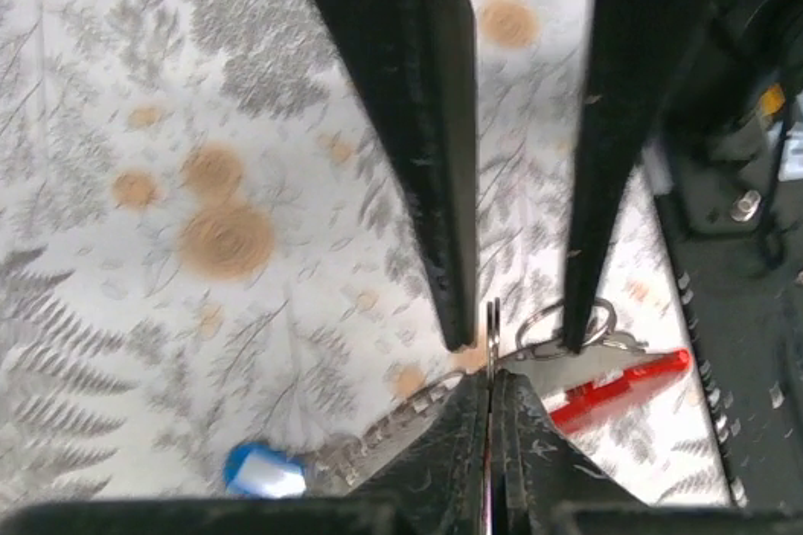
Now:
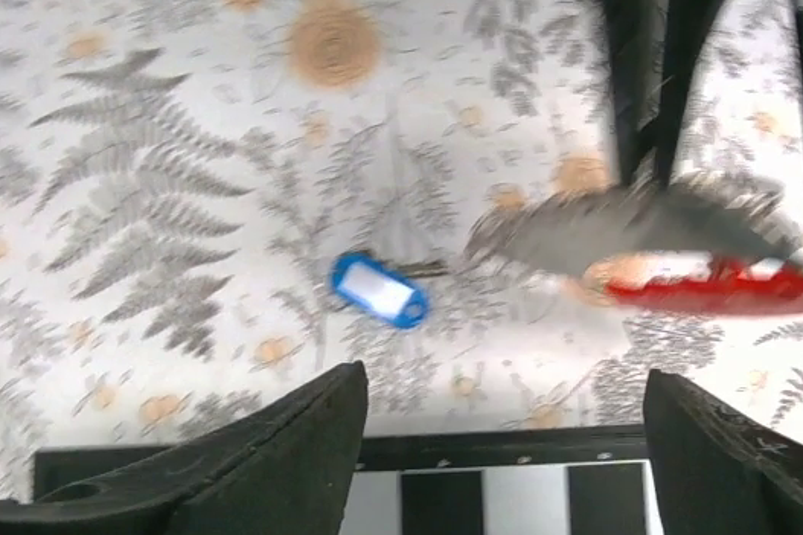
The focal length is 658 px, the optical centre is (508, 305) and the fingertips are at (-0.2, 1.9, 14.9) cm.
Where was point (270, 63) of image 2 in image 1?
[162, 258]
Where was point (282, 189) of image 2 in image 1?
[172, 382]
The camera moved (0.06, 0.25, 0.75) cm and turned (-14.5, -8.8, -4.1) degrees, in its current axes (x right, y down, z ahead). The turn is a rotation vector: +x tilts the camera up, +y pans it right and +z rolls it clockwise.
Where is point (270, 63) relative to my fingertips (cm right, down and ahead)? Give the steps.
In image 1: (162, 258)
Lens distortion: small
With the camera's turn undone = (162, 258) rotated by (14.5, 8.8, 4.1) degrees = (278, 71)
Disparity in x = 278 − 270 = 8 px, too small to triangulate
Estimated depth ≈ 32.3 cm
Right of the camera ≈ -11.8 cm
Down from the camera ≈ -12.0 cm
From the fingertips = (right, down, depth) − fingertips = (-11.8, -12.0, 32.3) − (-0.2, 1.9, 14.9) = (-11.6, -13.9, 17.4) cm
Would closing now pinch that exact spot? no
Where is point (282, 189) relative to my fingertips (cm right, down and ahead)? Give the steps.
In image 1: (172, 382)
Lens distortion: small
With the camera's turn undone = (172, 382) rotated by (14.5, 8.8, 4.1) degrees = (291, 195)
Disparity in x = 291 − 282 = 9 px, too small to triangulate
Estimated depth ≈ 31.7 cm
Right of the camera = (x − centre x) × depth / focal length = (282 − 508) × 31.7 / 658 = -10.9 cm
Down from the camera = (y − centre y) × depth / focal length = (189 − 305) × 31.7 / 658 = -5.6 cm
From the fingertips = (right, down, depth) − fingertips = (-10.9, -5.6, 31.7) − (-0.2, 1.9, 14.9) = (-10.7, -7.5, 16.8) cm
Would closing now pinch that exact spot? no
